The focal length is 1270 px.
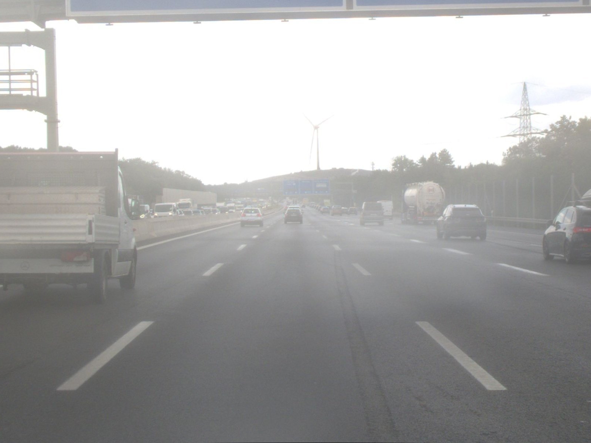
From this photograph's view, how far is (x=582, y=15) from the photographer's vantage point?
27.3 m

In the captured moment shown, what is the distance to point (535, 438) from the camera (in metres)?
8.33

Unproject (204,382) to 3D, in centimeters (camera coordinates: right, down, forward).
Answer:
(-80, 141, 1117)

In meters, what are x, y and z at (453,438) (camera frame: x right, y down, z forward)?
(1.05, 1.43, 8.39)

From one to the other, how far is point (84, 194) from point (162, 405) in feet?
28.7

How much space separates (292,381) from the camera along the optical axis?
11.2m

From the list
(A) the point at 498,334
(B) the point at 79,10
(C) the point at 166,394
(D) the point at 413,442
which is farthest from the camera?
(B) the point at 79,10

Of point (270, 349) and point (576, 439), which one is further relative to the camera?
point (270, 349)

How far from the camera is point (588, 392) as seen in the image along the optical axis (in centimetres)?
1039

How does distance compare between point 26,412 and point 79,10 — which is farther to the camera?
point 79,10

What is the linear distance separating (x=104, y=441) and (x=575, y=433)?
3.14 meters

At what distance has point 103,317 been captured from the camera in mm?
17402

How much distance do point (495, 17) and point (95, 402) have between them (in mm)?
19232

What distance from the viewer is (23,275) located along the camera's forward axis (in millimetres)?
16445

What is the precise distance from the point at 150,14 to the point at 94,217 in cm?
979

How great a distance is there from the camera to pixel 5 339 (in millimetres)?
14436

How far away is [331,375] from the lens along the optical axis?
1138 cm

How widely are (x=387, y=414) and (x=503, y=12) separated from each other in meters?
19.2

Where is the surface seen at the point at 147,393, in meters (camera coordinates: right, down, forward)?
(-1.22, 1.41, 10.47)

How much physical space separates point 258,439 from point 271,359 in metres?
4.34

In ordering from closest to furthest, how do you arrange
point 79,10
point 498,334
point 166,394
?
point 166,394
point 498,334
point 79,10

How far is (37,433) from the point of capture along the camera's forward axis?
28.2 ft

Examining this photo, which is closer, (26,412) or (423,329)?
(26,412)
